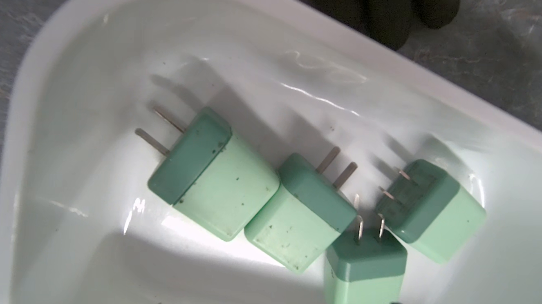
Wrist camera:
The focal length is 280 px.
Estimate the teal box at column 433, row 215's real width, not how big it looks in the image. Roughly is fine. 5 cm
Camera distance of the teal box at column 433, row 215? Roughly is fine. 14 cm
